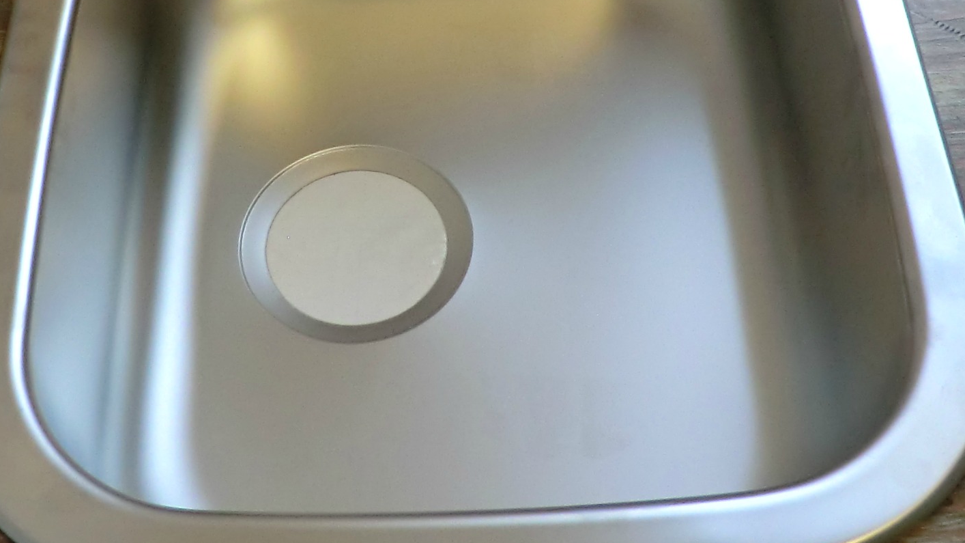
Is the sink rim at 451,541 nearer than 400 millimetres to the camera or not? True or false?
false
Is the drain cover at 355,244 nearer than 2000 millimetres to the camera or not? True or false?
true
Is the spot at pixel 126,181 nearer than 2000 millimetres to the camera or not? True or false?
true
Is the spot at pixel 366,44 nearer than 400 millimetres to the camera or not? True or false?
false
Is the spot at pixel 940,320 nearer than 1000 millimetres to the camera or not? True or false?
true
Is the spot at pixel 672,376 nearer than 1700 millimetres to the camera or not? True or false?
true
